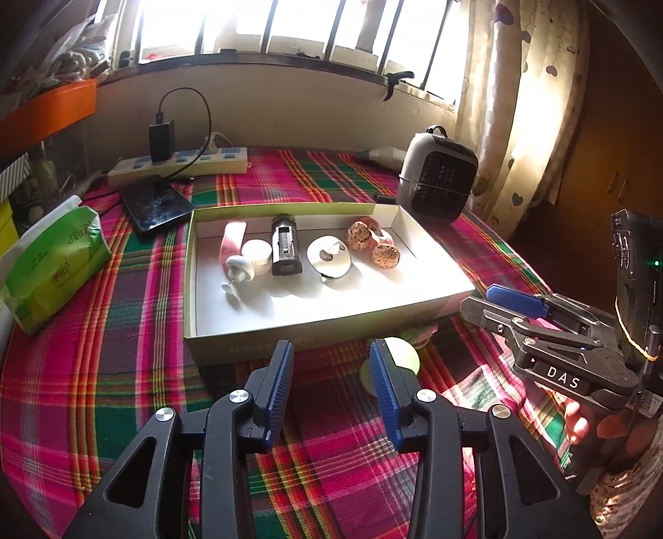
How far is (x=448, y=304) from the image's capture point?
21.1 centimetres

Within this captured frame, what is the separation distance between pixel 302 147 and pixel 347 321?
0.500 metres

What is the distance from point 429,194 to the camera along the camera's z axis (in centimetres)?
32.7

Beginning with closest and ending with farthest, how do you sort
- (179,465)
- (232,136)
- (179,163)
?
1. (179,465)
2. (179,163)
3. (232,136)

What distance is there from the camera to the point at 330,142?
544 millimetres

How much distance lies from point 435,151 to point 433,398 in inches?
12.43

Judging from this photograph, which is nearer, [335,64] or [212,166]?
[212,166]

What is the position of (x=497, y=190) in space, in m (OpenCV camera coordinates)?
(0.609, -0.333, 0.744)

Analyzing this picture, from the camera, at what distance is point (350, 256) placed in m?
0.246

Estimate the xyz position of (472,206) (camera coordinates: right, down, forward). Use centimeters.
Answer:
(32.6, -17.4, 50.7)

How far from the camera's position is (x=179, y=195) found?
27.5 cm

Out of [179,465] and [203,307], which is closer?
[179,465]

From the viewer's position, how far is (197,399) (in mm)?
133

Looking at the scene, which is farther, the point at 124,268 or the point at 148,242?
the point at 148,242

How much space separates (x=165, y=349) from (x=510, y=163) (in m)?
1.003

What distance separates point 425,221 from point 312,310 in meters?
0.257

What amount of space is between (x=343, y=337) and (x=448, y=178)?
0.914 ft

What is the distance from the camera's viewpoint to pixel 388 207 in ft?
0.974

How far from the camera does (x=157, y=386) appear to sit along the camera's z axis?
130 millimetres

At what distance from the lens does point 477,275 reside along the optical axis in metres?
0.297

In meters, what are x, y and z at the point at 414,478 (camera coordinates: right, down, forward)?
(0.054, 0.126, 0.121)

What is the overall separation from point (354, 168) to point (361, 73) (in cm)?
24.7

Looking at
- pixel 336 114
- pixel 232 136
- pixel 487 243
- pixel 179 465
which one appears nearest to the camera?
pixel 179 465
